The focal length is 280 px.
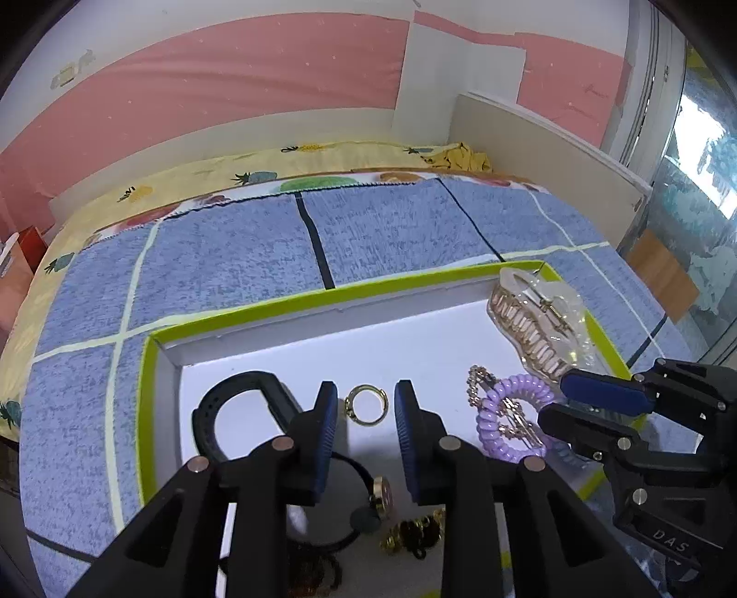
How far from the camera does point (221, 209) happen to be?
248mm

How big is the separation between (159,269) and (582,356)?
1.024ft

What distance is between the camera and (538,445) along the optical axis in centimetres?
12.6

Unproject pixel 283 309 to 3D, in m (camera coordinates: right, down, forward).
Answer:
(-0.042, -0.004, 0.144)

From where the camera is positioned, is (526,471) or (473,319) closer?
(526,471)

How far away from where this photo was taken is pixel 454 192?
11.45 inches

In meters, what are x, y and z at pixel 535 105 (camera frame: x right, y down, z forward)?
(0.646, -0.801, 0.697)

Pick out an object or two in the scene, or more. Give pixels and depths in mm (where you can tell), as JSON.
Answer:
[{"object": "shallow white tray", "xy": [240, 318], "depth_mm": 137}, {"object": "blue checked blanket", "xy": [230, 271], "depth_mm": 190}, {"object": "round charm", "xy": [380, 495], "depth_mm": 100}, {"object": "gold ring", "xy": [365, 404]}]

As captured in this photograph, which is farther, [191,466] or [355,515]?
[355,515]

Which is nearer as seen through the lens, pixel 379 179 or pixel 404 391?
pixel 404 391

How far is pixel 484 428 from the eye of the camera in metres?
0.131

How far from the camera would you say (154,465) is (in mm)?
87

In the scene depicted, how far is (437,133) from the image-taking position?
1142 mm

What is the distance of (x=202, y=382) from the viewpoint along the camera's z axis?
0.138 m

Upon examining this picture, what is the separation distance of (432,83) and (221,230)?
1277 millimetres

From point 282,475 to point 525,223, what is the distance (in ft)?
1.157

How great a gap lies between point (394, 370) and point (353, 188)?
0.218 m

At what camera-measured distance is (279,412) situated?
0.118m
